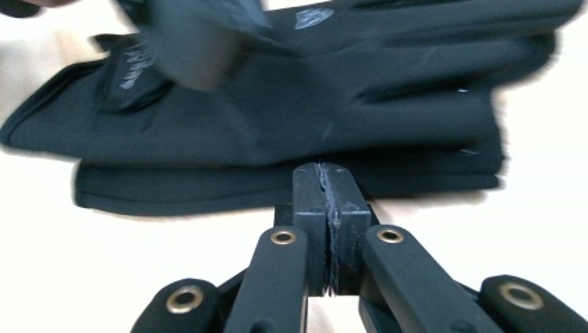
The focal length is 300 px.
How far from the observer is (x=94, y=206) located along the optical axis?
0.138 m

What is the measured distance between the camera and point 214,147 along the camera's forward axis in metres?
0.125

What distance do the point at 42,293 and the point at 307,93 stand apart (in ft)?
0.471

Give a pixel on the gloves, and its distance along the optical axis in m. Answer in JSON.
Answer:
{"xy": [312, 118], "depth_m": 0.118}

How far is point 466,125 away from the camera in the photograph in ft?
0.363

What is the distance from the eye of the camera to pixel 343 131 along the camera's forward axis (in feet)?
0.372

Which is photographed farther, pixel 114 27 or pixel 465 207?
pixel 114 27

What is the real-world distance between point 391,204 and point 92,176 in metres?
0.135

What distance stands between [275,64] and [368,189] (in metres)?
0.065

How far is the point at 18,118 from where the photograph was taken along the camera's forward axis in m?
0.172

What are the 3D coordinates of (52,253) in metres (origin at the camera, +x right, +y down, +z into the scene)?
(-0.113, 0.041, 0.140)

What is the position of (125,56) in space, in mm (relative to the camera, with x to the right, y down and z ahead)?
(-100, -66, 179)

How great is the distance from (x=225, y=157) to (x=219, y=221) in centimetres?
2.8

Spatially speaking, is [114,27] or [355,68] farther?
[114,27]

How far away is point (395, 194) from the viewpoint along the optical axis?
0.122 metres

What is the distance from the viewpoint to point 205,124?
0.131 m

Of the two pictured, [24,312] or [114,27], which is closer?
[24,312]

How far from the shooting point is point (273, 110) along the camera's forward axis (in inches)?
4.87
